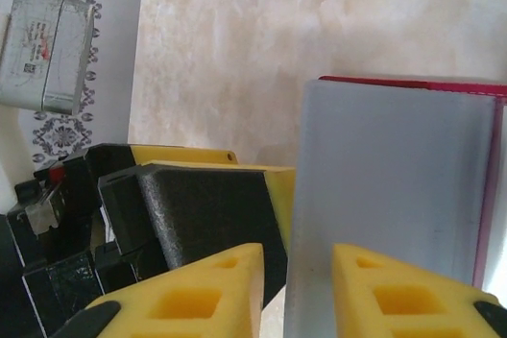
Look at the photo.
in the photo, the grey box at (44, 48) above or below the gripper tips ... above
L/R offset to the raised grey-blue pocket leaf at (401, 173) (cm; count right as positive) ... +2.6
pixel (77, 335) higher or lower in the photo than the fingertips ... lower
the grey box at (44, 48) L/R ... left
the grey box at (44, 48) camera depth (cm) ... 13.3
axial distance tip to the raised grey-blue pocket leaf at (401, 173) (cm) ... 1.2
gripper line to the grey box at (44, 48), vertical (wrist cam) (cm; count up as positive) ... +3.7
